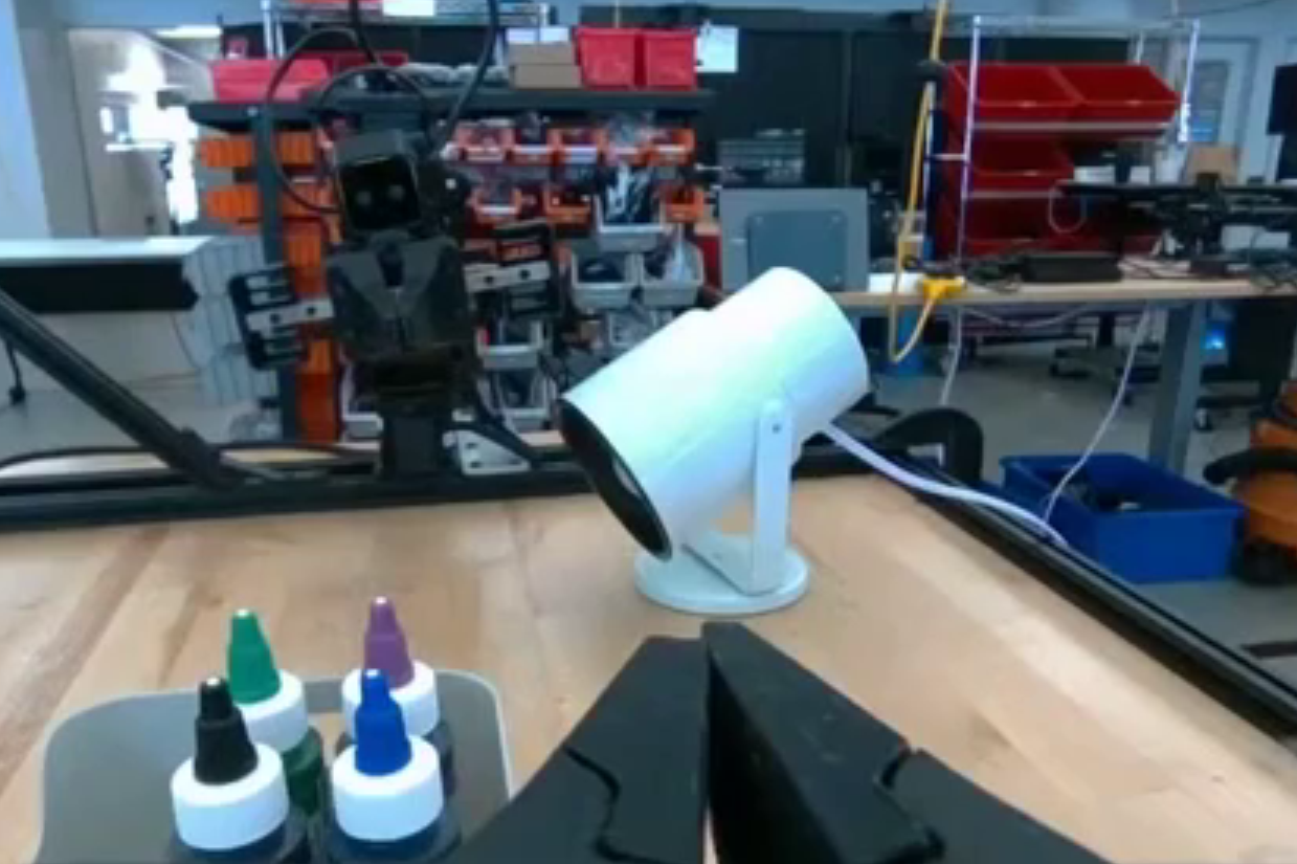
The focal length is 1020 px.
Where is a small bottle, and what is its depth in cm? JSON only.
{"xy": [390, 824], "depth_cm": 25.2}
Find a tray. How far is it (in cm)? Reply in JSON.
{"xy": [117, 746], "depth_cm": 32.0}
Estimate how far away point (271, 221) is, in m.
2.365
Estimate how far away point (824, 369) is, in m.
0.536
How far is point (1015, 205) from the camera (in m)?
3.749
